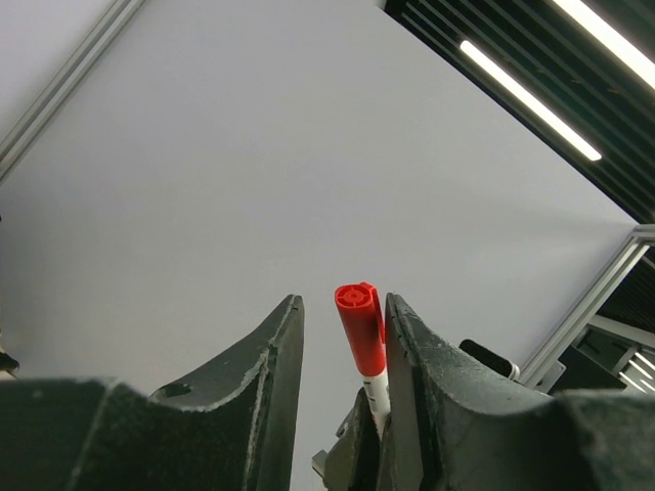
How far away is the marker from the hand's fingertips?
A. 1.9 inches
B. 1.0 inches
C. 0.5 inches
C
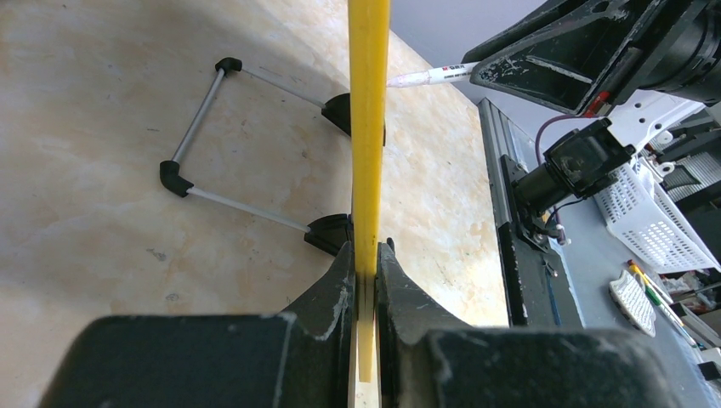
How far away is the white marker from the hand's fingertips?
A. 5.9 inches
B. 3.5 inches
A
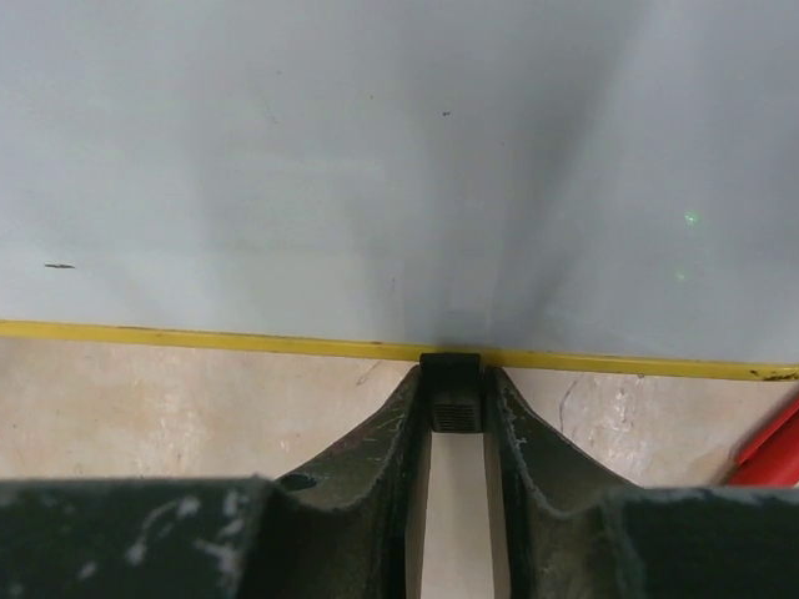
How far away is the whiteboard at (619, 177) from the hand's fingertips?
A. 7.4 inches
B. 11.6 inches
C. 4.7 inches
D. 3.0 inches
D
